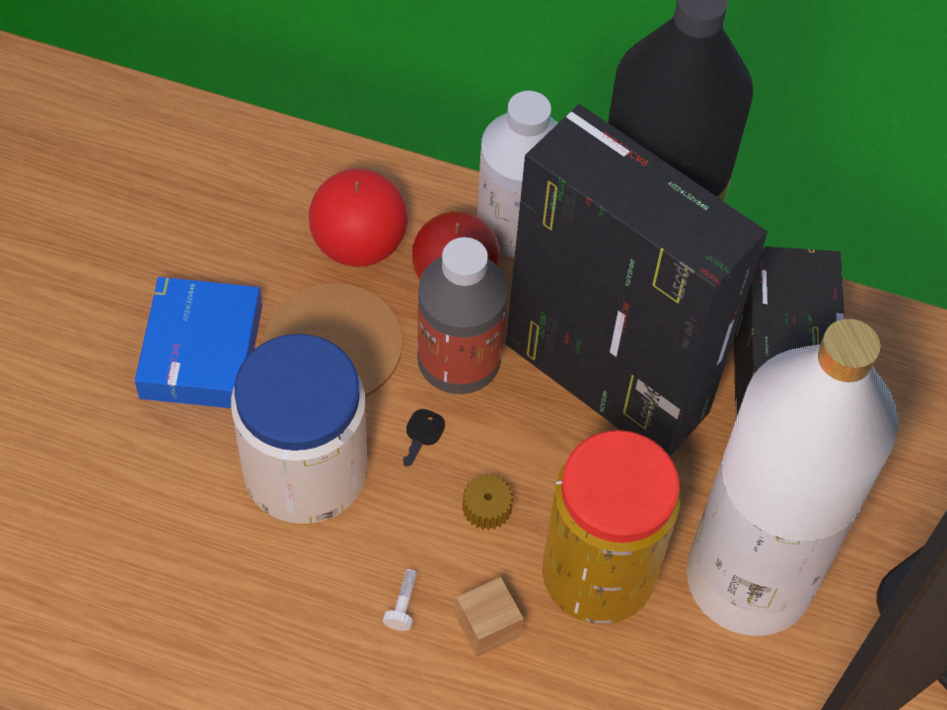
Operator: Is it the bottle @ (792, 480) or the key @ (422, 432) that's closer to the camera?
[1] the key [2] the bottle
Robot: 2
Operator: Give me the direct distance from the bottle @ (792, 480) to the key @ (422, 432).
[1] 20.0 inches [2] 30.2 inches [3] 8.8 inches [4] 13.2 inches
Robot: 4
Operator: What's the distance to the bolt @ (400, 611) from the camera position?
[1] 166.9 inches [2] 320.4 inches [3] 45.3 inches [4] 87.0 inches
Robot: 3
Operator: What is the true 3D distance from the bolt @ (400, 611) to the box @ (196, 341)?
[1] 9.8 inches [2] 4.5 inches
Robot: 1
